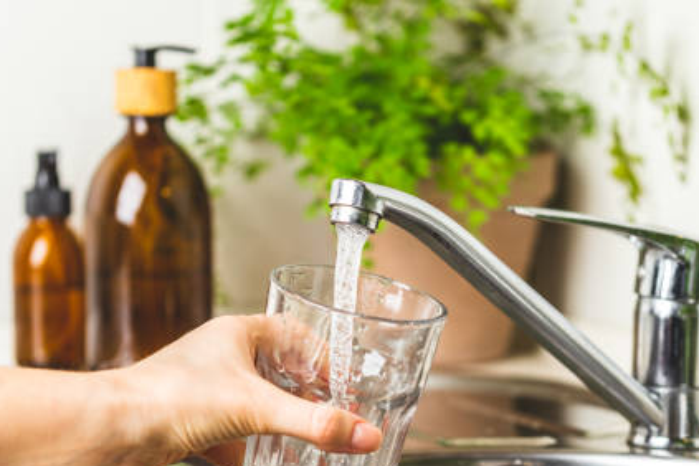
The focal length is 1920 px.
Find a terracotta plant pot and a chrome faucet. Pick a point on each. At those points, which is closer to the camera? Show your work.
Terracotta plant pot: pixel (450, 286), depth ≈ 114.0 cm
Chrome faucet: pixel (658, 311), depth ≈ 95.4 cm
Compare the depths: 95.4 < 114.0
Closer: chrome faucet
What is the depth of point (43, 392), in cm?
82.7
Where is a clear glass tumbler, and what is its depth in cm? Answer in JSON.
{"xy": [379, 390], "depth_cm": 82.0}
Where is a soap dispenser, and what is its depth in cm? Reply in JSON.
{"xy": [144, 227], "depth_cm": 111.6}
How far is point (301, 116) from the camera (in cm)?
111.8
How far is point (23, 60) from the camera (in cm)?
122.9
